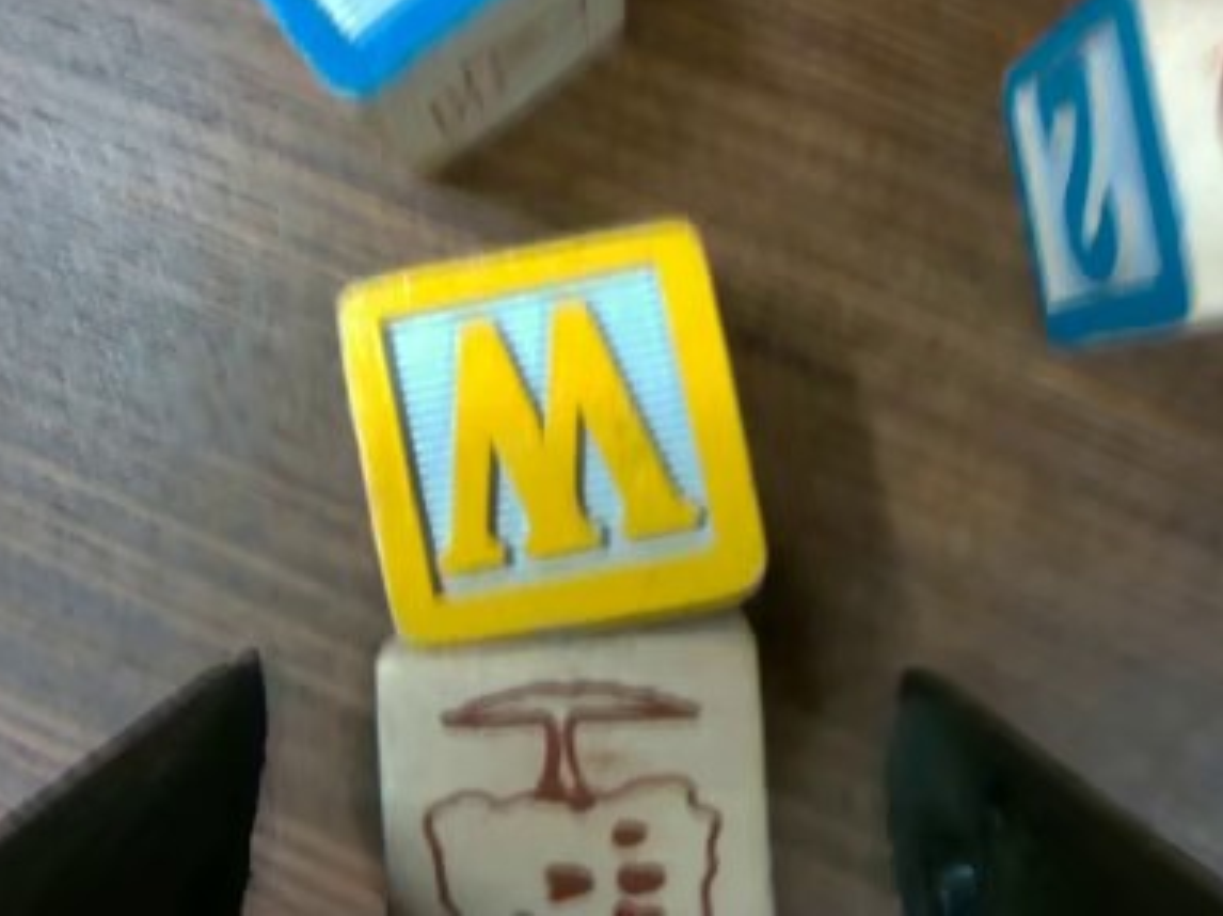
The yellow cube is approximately 2.9cm in width.
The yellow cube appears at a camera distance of 8.0cm.
